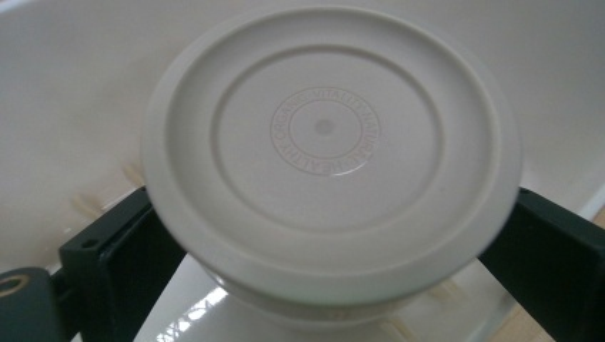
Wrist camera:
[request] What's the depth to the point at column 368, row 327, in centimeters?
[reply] The depth is 12.8 cm.
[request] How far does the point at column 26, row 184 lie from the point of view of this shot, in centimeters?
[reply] Close to 11.7 cm.
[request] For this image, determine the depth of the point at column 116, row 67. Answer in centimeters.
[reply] About 11.1 cm.
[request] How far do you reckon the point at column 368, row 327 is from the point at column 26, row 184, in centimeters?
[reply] They're about 14.6 cm apart.
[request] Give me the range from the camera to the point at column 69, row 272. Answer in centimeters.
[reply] 5.9 cm or so.
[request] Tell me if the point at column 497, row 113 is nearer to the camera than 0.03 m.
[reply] No.
